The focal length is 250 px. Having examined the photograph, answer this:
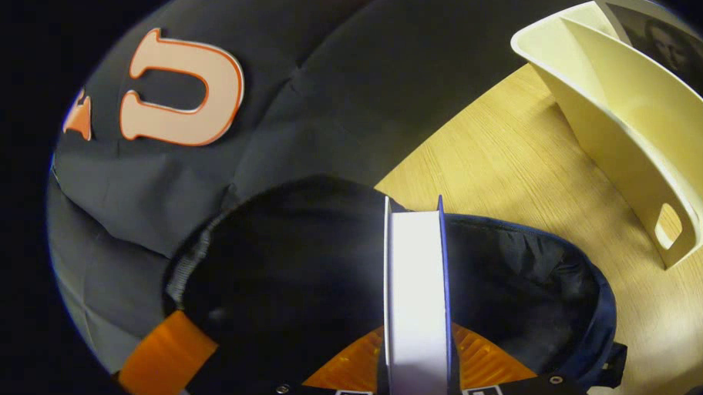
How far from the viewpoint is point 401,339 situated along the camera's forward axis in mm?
108

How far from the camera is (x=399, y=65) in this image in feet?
1.215

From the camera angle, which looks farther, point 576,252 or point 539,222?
point 539,222

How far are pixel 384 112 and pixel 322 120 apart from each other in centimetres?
12.0

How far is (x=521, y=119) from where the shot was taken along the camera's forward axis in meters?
0.330

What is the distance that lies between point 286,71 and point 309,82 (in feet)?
0.156

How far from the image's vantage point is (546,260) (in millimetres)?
174

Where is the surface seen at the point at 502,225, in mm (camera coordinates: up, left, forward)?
(-30, -154, 218)

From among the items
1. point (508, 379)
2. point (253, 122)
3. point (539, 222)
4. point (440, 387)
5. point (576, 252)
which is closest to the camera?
point (508, 379)

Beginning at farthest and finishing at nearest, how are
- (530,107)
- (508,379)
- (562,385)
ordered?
1. (530,107)
2. (508,379)
3. (562,385)

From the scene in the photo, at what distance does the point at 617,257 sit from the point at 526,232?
0.420 feet

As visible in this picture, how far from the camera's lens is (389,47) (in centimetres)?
33.8

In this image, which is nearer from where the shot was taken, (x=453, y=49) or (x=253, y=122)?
(x=453, y=49)

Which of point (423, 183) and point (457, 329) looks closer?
point (457, 329)

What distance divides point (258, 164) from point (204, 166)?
0.143 metres

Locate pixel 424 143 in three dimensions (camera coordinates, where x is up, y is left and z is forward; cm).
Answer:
(14.4, -16.2, 54.0)

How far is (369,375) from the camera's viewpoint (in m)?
0.080

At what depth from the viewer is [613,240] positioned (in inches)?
5.99

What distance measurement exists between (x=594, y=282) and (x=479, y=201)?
0.787 feet

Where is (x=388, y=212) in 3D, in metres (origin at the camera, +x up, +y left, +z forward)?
(-0.010, -0.023, 0.152)

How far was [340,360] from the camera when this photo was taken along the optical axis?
0.309 feet

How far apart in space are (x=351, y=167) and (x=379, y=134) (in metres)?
0.121

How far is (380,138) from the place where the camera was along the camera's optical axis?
52.0 cm
